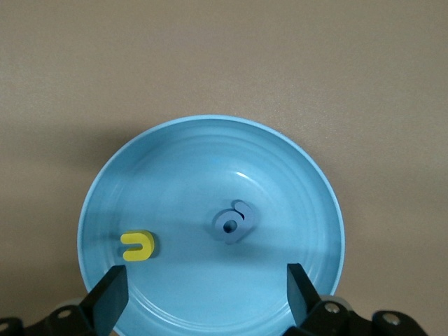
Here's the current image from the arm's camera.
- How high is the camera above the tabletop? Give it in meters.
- 0.216 m
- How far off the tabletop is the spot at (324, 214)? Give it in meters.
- 0.017 m
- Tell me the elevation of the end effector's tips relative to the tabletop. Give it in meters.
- 0.060 m
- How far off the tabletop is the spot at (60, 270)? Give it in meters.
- 0.000 m
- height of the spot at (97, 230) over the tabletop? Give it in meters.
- 0.017 m
